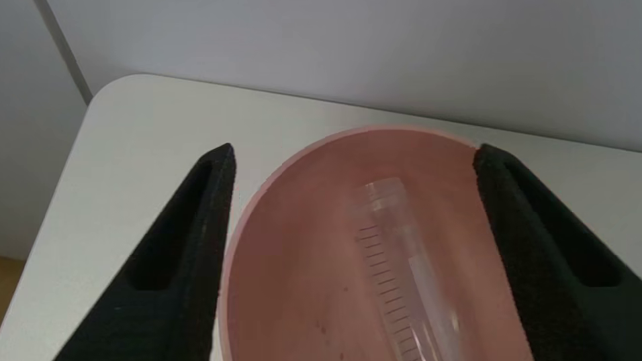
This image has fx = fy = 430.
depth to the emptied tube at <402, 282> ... 0.231 meters.
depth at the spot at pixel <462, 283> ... 0.225 meters.
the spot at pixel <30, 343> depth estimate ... 0.200 meters.
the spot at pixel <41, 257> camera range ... 0.215 meters.
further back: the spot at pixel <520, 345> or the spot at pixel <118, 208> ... The spot at pixel <118, 208>.
